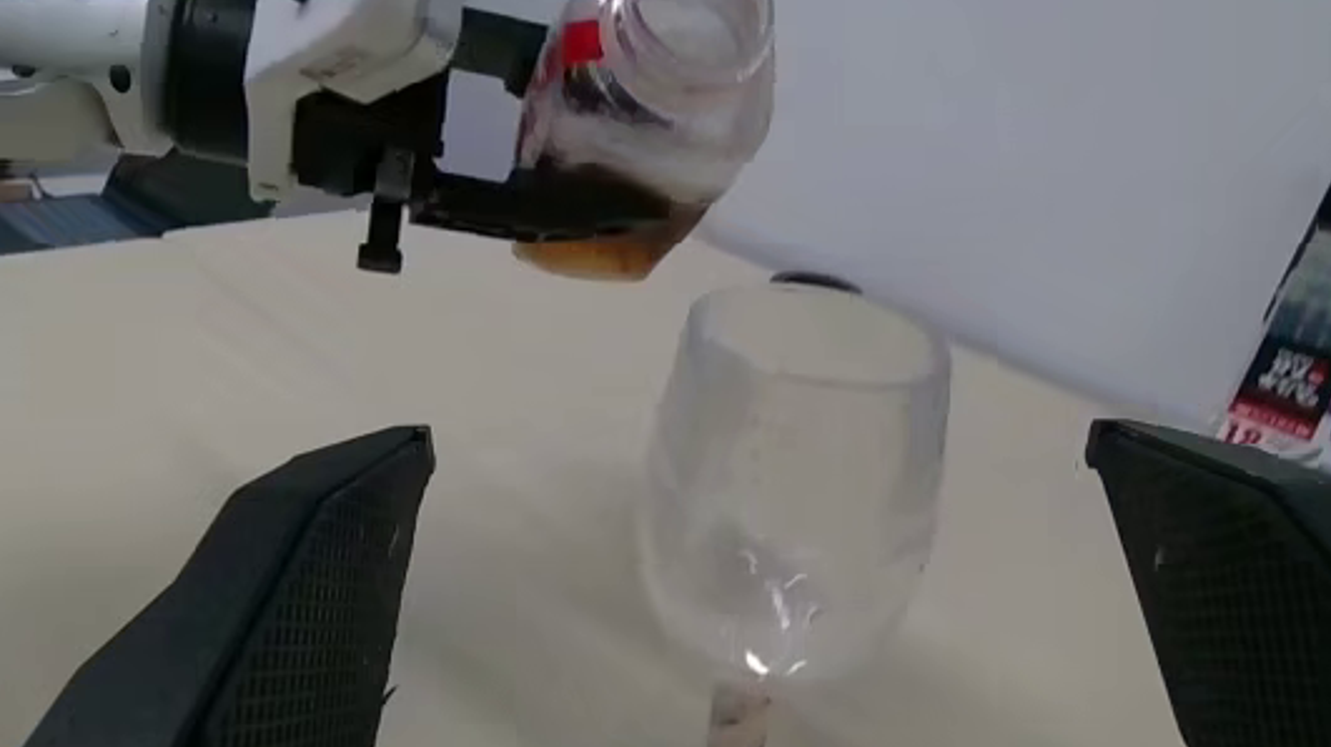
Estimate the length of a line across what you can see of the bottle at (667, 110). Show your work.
True span ≈ 6.2 cm
Endpoints: (530, 86), (765, 128)
Span in pixels = √((765 - 530)² + (128 - 86)²) = 239 px
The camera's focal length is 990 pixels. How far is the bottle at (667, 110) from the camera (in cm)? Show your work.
Depth = focal length · true span / span in pixels = 990 · 6.2 / 239 = 25.7 cm
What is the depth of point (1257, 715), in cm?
7.5
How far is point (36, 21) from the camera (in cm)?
23.3
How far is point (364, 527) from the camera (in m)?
0.083
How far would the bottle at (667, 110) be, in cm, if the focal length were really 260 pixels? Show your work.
Depth = focal length · true span / span in pixels = 260 · 6.2 / 239 = 6.7 cm
